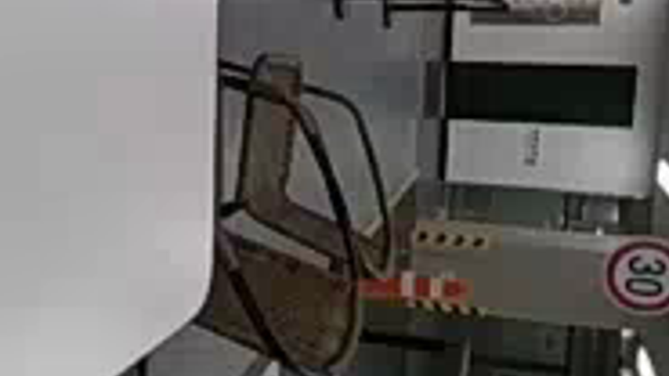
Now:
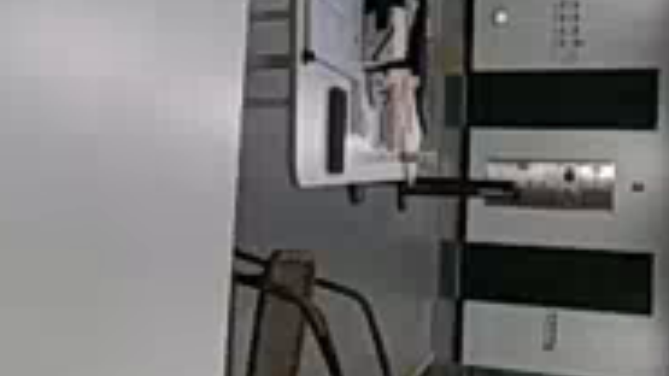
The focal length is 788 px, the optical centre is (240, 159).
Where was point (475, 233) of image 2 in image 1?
[460, 51]
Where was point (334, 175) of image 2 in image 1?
out of view
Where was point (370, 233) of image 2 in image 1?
[356, 50]
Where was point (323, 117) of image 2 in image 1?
out of view
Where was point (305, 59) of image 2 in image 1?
out of view
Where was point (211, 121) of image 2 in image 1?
out of view
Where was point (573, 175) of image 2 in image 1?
out of view
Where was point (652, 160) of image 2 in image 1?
out of view
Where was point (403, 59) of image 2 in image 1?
out of view
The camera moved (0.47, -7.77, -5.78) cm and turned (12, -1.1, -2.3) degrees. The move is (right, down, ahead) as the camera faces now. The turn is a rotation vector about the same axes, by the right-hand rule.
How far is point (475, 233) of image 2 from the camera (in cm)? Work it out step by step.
Same point in image 1: (460, 51)
Lens distortion: small
Corrected for the turn = (460, 51) rotated by (-12, 1.1, 2.3) degrees = (476, 226)
Disparity in y = 226 - 233 = -7 px, too small to triangulate
Depth by eye ≈ 930.6 cm
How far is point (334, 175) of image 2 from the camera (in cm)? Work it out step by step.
Same point in image 1: out of view, so can't triangulate
Depth by eye ≈ 143.6 cm
